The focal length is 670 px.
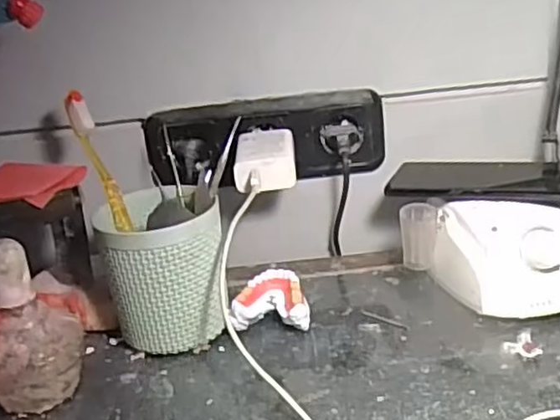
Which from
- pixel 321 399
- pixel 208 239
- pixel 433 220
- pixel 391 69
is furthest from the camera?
pixel 391 69

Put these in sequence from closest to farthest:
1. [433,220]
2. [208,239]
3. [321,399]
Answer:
[321,399] < [208,239] < [433,220]

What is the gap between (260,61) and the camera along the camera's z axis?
0.62 m

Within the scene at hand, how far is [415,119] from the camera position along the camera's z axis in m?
0.63

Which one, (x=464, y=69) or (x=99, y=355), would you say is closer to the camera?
(x=99, y=355)

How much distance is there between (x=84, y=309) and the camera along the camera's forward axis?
556mm

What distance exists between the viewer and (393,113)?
24.49 inches

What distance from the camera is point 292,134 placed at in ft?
2.03

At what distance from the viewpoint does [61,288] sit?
57.1 centimetres

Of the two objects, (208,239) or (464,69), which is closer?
(208,239)

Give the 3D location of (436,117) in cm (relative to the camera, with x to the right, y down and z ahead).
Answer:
(14.9, -8.8, 62.9)

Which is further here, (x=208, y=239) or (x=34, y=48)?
(x=34, y=48)

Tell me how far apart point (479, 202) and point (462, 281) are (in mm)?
64

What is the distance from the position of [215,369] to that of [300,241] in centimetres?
19.8

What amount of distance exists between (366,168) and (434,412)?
265 mm

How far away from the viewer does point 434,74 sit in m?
0.62

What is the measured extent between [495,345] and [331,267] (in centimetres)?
19.0

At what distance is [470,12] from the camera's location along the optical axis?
0.61 meters

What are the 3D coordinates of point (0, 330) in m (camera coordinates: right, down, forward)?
(-0.188, 0.081, 0.450)

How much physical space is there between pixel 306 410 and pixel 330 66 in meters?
0.32

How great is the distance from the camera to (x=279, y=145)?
0.58 m

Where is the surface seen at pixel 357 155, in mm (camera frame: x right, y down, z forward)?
(73, -52, 626)

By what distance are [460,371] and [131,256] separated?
0.808 ft
